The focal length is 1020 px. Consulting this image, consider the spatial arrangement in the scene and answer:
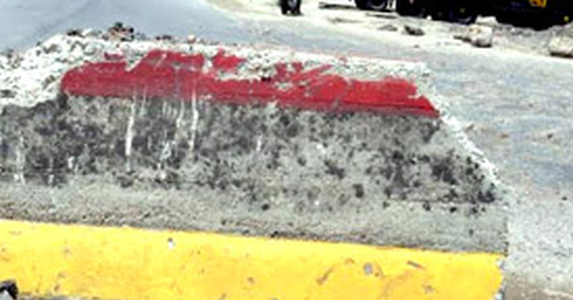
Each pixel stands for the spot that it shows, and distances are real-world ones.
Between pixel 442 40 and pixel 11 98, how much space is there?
18.8m

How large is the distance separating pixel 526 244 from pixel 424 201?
7.20 ft

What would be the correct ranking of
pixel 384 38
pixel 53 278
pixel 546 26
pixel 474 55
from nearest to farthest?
pixel 53 278 → pixel 474 55 → pixel 384 38 → pixel 546 26

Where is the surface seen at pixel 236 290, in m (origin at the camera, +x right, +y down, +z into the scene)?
(-0.19, 0.52, 3.82)

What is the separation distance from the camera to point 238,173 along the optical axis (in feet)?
13.1

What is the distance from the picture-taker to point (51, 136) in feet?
13.0

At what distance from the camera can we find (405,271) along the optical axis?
390cm

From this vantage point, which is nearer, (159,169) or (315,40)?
(159,169)

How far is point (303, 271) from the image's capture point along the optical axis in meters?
3.87

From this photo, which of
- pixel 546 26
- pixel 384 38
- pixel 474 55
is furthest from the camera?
pixel 546 26

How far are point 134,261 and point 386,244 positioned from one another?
0.97m

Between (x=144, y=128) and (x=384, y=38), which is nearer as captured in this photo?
(x=144, y=128)

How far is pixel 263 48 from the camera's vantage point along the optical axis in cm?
428

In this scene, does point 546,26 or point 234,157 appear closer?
point 234,157

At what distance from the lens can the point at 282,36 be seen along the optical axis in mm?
21475

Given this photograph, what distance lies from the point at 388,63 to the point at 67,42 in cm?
130

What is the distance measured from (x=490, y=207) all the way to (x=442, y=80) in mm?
9271

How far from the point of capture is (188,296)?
3.80 meters

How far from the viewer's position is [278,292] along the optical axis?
12.6 feet

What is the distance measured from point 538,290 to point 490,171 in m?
1.28

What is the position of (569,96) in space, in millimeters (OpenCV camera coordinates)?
(3370, -632, 12205)

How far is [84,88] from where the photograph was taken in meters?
3.97

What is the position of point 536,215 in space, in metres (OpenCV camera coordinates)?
(1.64, 0.43, 6.74)
